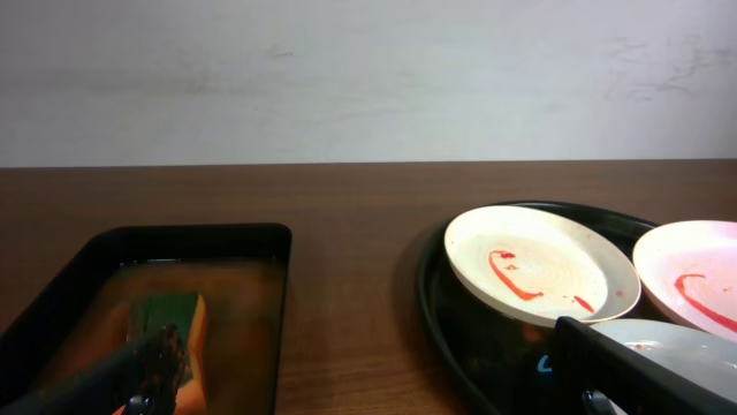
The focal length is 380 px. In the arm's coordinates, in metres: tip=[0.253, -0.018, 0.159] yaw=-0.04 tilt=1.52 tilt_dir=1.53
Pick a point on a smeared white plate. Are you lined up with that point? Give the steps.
Smeared white plate: pixel (533, 263)
Where the gripper would land, going straight down: below the image
Error right in the image ≈ 0.181 m
Error up in the image ≈ 0.252 m
Image right, in the arm's axes = (cos(yaw), sin(yaw)) = (cos(-0.04), sin(-0.04)) = (0.999, -0.040)
Image up, in the arm's axes = (-sin(yaw), cos(yaw)) = (0.040, 0.999)
Move = error right × image right + error up × image up = 0.181 × (0.999, -0.040) + 0.252 × (0.040, 0.999) = (0.191, 0.245) m
Goal = tip + move = (0.253, -0.018) + (0.191, 0.245) = (0.444, 0.227) m
Distance to move = √(0.191² + 0.245²) = 0.311 m
Lined up (within 0.02 m)? 0.311 ≥ 0.02, so no
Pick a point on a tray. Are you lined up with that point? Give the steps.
Tray: pixel (464, 339)
Where the gripper would land, going straight down: below the image
Error right in the image ≈ 0.086 m
Error up in the image ≈ 0.152 m
Image right, in the arm's axes = (cos(yaw), sin(yaw)) = (cos(-0.04), sin(-0.04)) = (0.999, -0.040)
Image up, in the arm's axes = (-sin(yaw), cos(yaw)) = (0.040, 0.999)
Move = error right × image right + error up × image up = 0.086 × (0.999, -0.040) + 0.152 × (0.040, 0.999) = (0.092, 0.148) m
Goal = tip + move = (0.253, -0.018) + (0.092, 0.148) = (0.345, 0.130) m
Distance to move = √(0.092² + 0.148²) = 0.174 m
Lined up (within 0.02 m)? 0.174 ≥ 0.02, so no
